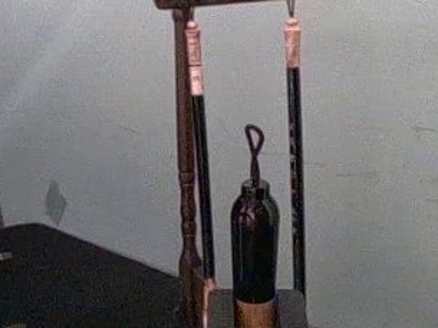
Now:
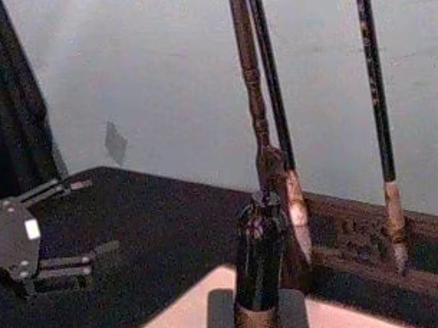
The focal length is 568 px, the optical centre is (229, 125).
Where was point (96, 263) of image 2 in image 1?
out of view
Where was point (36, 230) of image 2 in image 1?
out of view
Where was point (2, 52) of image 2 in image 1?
out of view
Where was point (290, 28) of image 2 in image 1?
[239, 126]
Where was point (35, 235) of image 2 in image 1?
out of view
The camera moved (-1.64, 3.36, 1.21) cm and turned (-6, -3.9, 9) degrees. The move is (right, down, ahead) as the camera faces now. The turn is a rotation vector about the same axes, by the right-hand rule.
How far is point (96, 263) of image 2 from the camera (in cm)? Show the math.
In image 1: out of view, so can't triangulate
Estimated depth ≈ 40.6 cm
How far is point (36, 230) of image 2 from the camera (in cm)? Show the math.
In image 1: out of view, so can't triangulate
Estimated depth ≈ 41.9 cm
